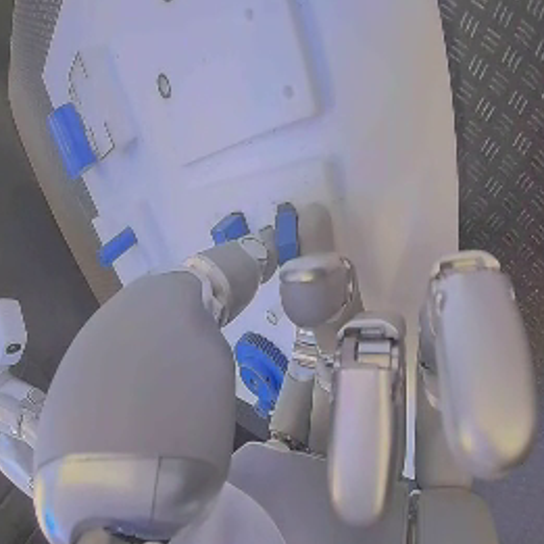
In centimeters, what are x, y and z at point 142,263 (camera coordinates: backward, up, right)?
(-27.2, 0.8, -13.3)

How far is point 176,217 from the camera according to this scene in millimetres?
207

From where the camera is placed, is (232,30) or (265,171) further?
(265,171)

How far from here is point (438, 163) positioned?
92 millimetres

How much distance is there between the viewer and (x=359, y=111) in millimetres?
100

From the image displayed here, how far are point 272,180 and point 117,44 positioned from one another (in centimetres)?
13.7

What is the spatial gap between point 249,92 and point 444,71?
0.257 feet

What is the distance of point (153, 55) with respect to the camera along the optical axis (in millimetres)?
135

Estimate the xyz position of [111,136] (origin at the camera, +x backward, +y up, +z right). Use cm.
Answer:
(-17.6, 8.0, -11.6)

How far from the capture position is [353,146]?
108mm

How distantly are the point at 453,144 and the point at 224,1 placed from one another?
3.99 inches

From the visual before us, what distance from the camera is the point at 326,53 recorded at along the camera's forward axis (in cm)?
9.5

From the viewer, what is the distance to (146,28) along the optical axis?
0.416ft

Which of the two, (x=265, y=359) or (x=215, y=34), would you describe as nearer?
(x=215, y=34)

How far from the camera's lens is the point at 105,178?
0.26m

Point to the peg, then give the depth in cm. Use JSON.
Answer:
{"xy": [286, 230], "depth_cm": 12.8}

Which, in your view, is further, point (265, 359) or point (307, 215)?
point (265, 359)
